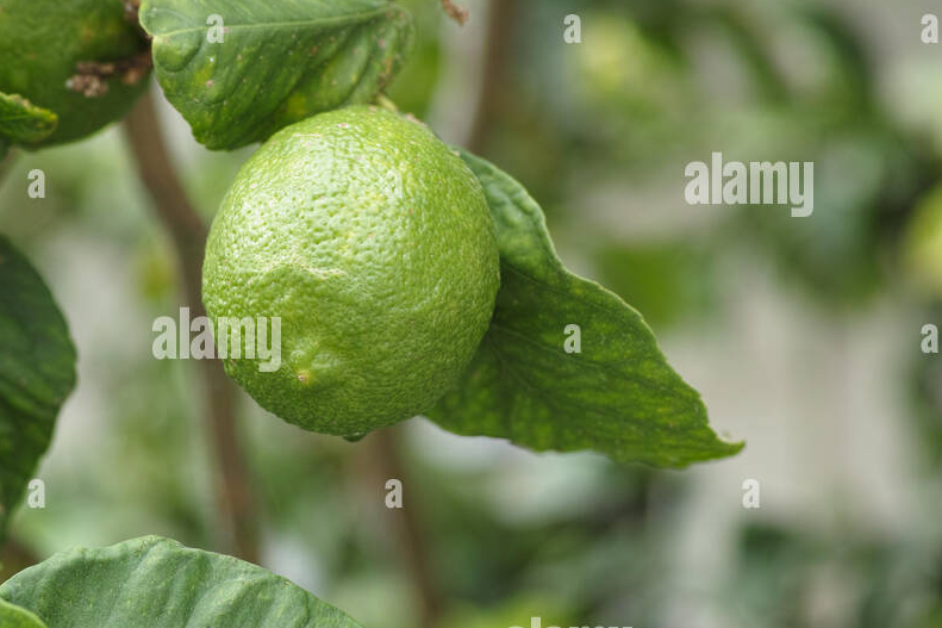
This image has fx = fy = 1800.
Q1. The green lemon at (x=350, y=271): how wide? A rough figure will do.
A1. 6 centimeters

